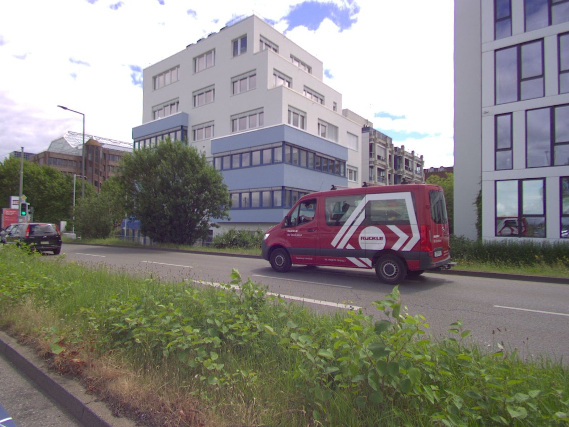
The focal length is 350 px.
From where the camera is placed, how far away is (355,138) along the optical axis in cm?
4266

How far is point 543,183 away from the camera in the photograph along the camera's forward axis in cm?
1927

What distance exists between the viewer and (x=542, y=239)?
18863mm

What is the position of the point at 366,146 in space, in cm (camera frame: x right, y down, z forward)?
(1300, -1034, 5787)

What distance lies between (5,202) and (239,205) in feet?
178

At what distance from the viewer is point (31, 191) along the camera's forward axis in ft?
199

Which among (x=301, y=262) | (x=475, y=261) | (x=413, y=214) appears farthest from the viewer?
(x=301, y=262)

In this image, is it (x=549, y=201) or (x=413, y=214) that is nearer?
(x=413, y=214)

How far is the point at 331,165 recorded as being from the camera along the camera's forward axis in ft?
129

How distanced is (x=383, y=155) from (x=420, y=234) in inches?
2212

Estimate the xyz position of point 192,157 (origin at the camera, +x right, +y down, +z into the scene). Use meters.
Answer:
(-5.06, -3.00, 19.08)

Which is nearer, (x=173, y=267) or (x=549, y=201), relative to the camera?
(x=173, y=267)

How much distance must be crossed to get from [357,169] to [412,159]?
35.6 m

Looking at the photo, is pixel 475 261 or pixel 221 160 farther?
pixel 221 160

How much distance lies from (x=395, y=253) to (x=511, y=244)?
44.0 ft

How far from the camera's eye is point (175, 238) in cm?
1984

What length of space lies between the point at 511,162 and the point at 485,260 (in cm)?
1416

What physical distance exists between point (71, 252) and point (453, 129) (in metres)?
26.4

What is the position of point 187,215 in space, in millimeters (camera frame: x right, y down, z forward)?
(-5228, 98, 18846)

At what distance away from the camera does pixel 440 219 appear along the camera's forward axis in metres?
8.00

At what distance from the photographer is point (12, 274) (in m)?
5.92

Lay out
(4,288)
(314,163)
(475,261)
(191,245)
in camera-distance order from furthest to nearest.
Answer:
(314,163)
(191,245)
(475,261)
(4,288)

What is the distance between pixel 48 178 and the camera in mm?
63647
